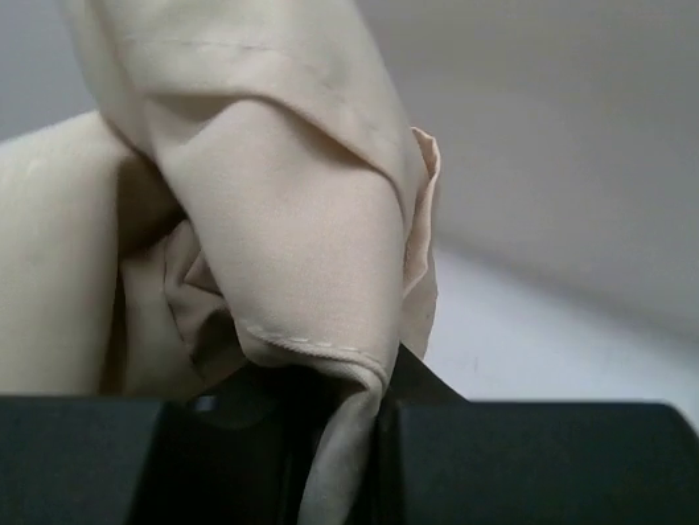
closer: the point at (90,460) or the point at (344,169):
point at (90,460)
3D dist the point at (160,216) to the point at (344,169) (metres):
0.050
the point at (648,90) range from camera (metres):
0.464
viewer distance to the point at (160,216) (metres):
0.121
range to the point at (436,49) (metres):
0.589
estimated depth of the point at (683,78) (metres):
0.436
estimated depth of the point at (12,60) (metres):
0.651
